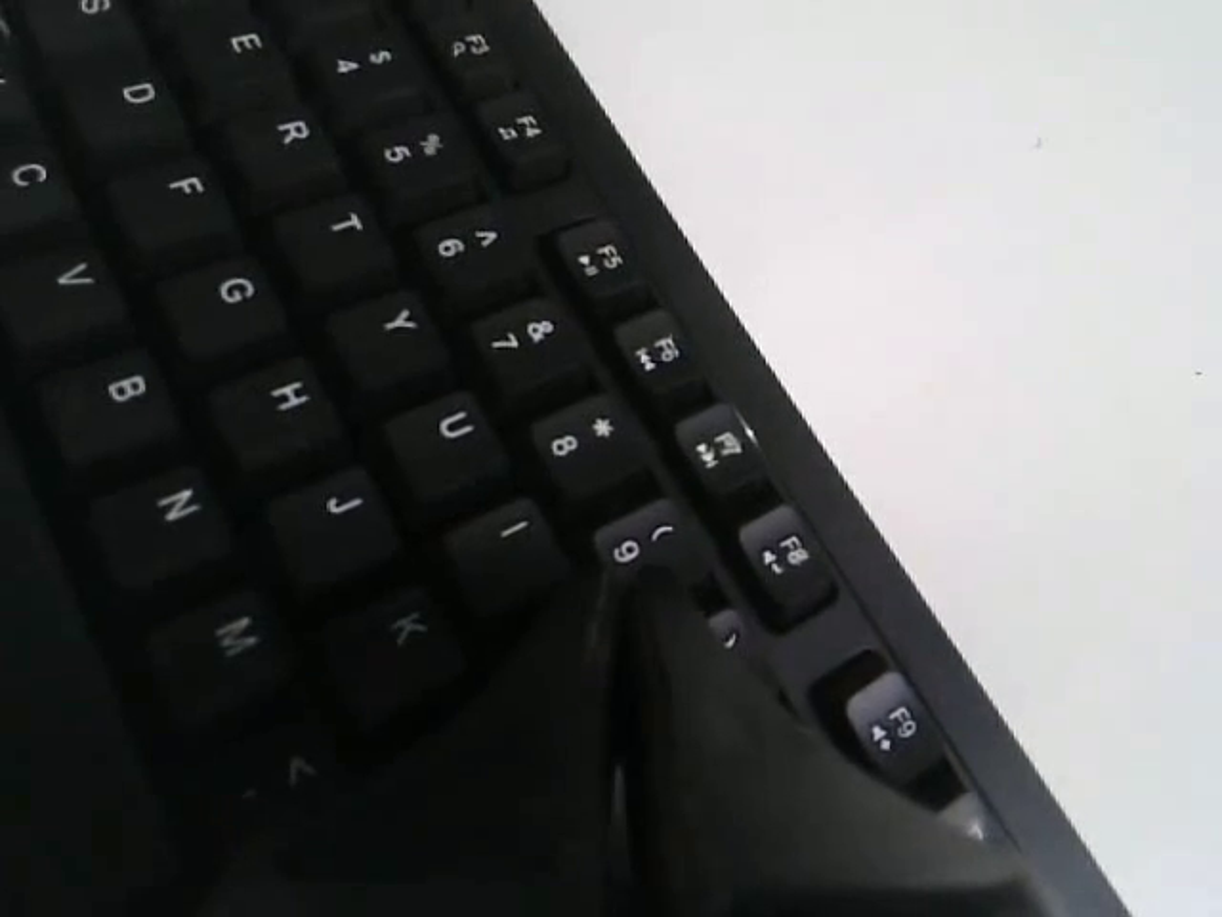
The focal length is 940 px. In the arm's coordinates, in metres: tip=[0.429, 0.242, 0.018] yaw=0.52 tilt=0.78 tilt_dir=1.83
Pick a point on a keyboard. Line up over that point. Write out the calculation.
Keyboard: pixel (375, 358)
Where the gripper would land: (597, 694)
Offset right in the picture ≈ -0.035 m
Offset up in the picture ≈ 0.048 m
Picture right, in the arm's axes = (cos(yaw), sin(yaw)) = (cos(0.52), sin(0.52)) = (0.868, 0.497)
Picture up, in the arm's axes = (-sin(yaw), cos(yaw)) = (-0.497, 0.868)
Move = offset right · picture right + offset up · picture up = -0.035 · (0.868, 0.497) + 0.048 · (-0.497, 0.868) = (-0.054, 0.024) m
New position = tip + move = (0.429, 0.242) + (-0.054, 0.024) = (0.375, 0.266) m
Length of the move = √((-0.054)² + 0.024²) = 0.059 m
Lined up before the move (within 0.02 m)? 0.059 ≥ 0.02, so no
